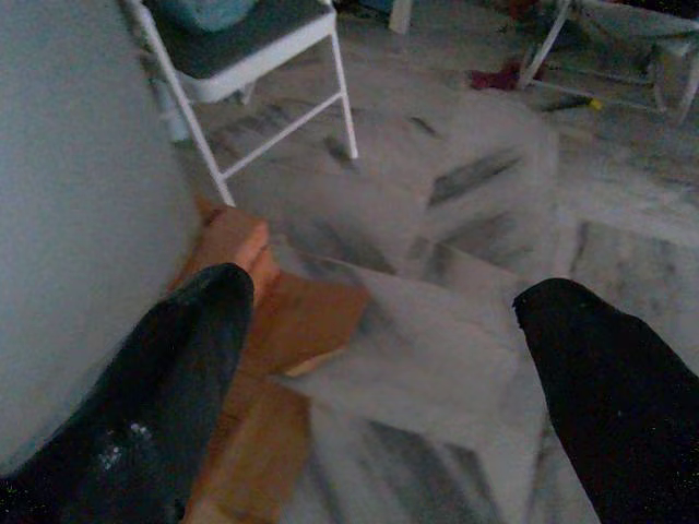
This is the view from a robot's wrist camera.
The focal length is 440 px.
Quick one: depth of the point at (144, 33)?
65.0 cm
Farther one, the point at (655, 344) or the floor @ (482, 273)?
The floor @ (482, 273)
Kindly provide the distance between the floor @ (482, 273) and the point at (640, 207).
49.6 cm
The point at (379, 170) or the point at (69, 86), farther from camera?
The point at (379, 170)
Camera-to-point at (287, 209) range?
105.5 cm
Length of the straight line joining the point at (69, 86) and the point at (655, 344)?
50.7 cm
